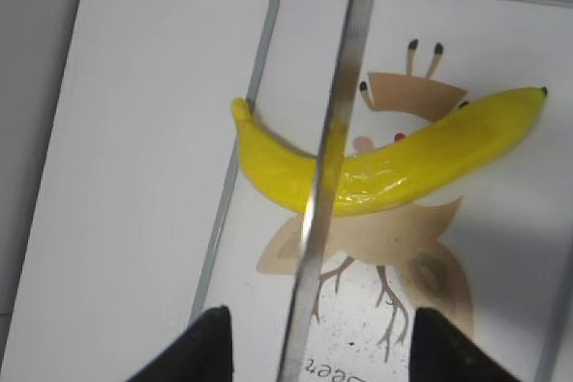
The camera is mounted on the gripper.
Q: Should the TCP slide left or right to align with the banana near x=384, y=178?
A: right
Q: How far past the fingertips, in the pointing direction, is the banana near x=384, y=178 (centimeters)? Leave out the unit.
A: 15.4
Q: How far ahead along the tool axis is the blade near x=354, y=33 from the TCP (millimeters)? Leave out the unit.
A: 223
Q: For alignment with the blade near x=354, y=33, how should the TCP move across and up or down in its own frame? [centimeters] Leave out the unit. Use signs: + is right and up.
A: (2.4, 7.6)
